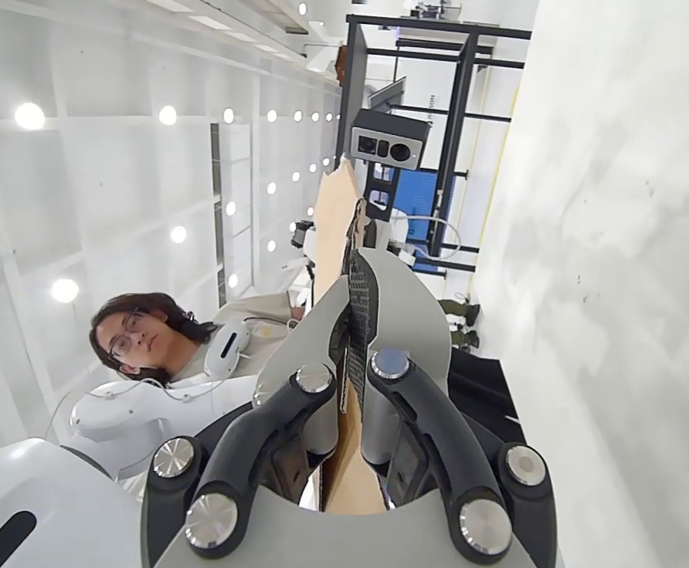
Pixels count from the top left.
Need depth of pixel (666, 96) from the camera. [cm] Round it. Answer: 19
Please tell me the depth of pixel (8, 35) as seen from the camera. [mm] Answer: 2701
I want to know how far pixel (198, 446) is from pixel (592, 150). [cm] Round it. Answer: 34
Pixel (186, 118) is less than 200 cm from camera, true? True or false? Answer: False.
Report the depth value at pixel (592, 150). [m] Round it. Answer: 0.28
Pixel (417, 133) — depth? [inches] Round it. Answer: 12
